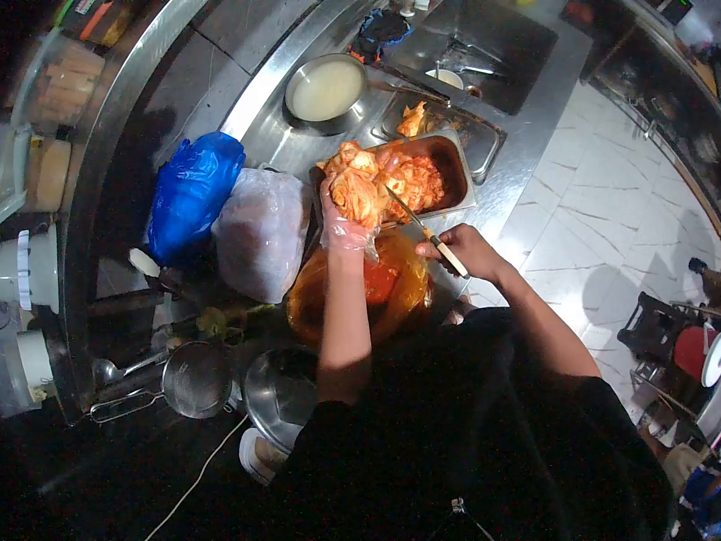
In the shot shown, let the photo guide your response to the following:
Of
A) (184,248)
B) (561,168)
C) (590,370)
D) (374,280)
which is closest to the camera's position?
(590,370)

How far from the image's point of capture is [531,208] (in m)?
1.243

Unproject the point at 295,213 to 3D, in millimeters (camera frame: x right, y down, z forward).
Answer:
(-148, -126, 606)

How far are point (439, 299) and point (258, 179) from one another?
500 millimetres

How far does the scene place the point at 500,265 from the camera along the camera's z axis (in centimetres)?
36.7

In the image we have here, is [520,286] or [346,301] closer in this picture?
[520,286]

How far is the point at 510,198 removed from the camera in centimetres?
59.2

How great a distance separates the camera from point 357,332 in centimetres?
42.2

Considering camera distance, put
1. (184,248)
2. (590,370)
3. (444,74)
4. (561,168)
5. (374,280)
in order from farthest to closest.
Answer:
1. (561,168)
2. (444,74)
3. (374,280)
4. (184,248)
5. (590,370)

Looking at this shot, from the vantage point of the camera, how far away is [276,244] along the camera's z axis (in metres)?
0.594

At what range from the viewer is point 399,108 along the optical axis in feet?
2.054

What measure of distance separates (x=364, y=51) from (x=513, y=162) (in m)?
0.548

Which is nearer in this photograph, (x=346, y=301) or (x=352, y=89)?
(x=346, y=301)

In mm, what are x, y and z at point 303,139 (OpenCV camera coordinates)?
(-170, -360, 705)

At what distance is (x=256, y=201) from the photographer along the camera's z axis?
522mm

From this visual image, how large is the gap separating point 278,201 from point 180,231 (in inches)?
9.10

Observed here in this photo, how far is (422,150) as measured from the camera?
0.535 metres

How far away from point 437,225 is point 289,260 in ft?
1.184

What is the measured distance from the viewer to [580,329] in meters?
1.221

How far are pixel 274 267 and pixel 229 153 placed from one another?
267 millimetres

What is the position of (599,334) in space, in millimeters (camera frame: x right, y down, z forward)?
(1421, 409, 1183)

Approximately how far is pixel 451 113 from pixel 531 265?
1.038 m

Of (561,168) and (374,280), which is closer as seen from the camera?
(374,280)
